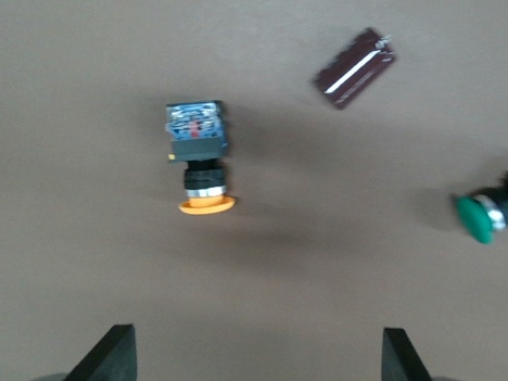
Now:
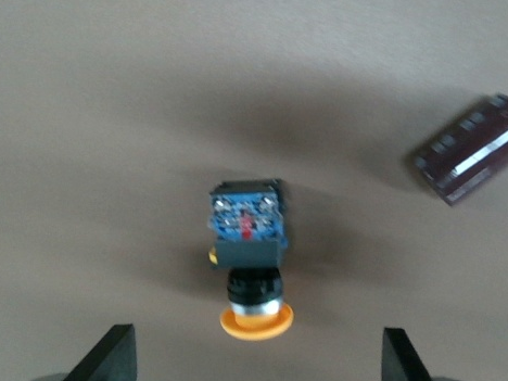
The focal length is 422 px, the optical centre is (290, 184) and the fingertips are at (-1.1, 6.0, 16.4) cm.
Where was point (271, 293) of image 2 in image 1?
[216, 181]
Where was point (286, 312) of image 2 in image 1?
[228, 198]
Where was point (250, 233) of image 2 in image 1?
[197, 133]
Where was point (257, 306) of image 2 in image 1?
[205, 190]
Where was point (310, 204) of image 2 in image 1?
[243, 119]
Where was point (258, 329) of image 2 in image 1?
[206, 207]
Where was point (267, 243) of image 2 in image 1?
[210, 140]
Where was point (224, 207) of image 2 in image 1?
[177, 116]
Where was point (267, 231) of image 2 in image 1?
[209, 131]
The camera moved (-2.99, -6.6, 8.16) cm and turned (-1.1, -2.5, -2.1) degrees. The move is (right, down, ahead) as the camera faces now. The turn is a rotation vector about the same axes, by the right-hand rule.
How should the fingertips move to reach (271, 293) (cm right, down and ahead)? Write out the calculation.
Match in image 1: (216, 181)
Lens distortion: small
Without the rotation = (216, 181) rotated by (1.1, 2.5, 2.1) degrees = (235, 171)
Parallax in y = 171 - 293 = -122 px
Pixels from centre = 171 - 184 = -13 px
Depth = (focal length · move down - pixels from centre · move ahead) / parallax = (422 · (-6.6) - (-13) · 8.16) / (-122) = (-2785.2 - (-106.08)) / (-122) = -2679.12 / (-122) = 22.0 cm
Right of the camera = (x - centre x) · depth / focal length = (271 - 290) · 22.0 / 422 = -1.0 cm
Down from the camera = (y - centre y) · depth / focal length = (293 - 184) · 22.0 / 422 = 5.7 cm
Offset = (right, down, depth) - fingertips = (-1.0, 5.7, 22.0) - (-1.1, 6.0, 16.4) = (0.1, -0.3, 5.6) cm
If I closed now, would that point be between the fingertips? no
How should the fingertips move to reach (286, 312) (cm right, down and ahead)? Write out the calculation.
Match in image 1: (228, 198)
Lens distortion: small
Without the rotation = (228, 198) rotated by (1.1, 2.5, 2.1) degrees = (246, 188)
Parallax in y = 188 - 312 = -124 px
Pixels from centre = 188 - 184 = 4 px
Depth = (focal length · move down - pixels from centre · move ahead) / parallax = (422 · (-6.6) - 4 · 8.16) / (-124) = (-2785.2 - 32.64) / (-124) = -2817.84 / (-124) = 22.7 cm
Right of the camera = (x - centre x) · depth / focal length = (286 - 290) · 22.7 / 422 = -0.2 cm
Down from the camera = (y - centre y) · depth / focal length = (312 - 184) · 22.7 / 422 = 6.9 cm
Offset = (right, down, depth) - fingertips = (-0.2, 6.9, 22.7) - (-1.1, 6.0, 16.4) = (0.9, 0.9, 6.3) cm
If I closed now, would that point be between the fingertips? no
